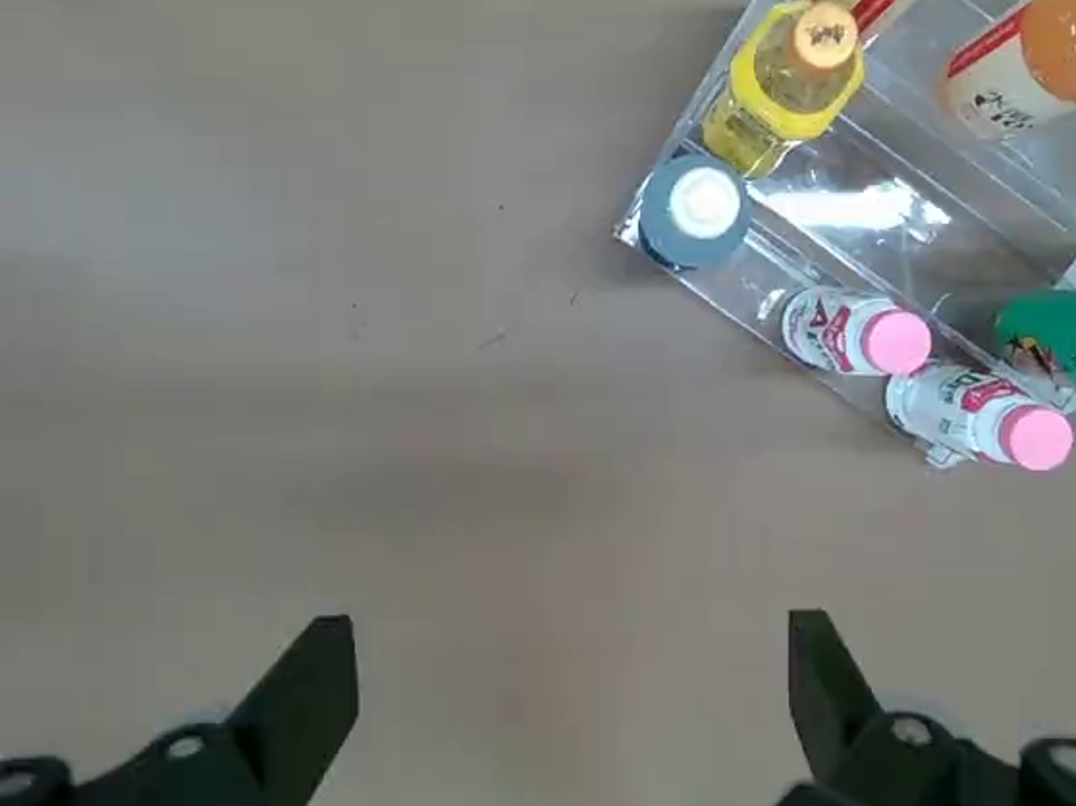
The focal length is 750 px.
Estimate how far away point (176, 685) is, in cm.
68.9
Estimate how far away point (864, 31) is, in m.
0.42
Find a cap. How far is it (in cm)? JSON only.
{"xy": [1034, 434], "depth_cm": 45.7}
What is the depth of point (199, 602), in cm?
68.1
